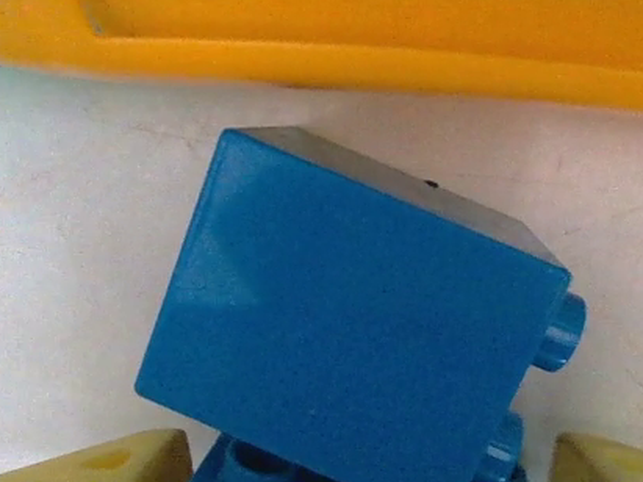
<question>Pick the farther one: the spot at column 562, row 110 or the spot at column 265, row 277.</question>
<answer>The spot at column 562, row 110.</answer>
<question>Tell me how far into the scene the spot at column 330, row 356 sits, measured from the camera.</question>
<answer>Roughly 65 mm.</answer>
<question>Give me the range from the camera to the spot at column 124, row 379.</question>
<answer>Roughly 106 mm.</answer>
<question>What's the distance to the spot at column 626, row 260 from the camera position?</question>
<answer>Roughly 88 mm.</answer>
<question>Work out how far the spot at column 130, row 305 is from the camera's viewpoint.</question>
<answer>Roughly 103 mm.</answer>
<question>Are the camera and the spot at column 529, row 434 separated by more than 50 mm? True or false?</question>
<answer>True.</answer>
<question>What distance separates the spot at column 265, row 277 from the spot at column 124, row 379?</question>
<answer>Roughly 53 mm.</answer>
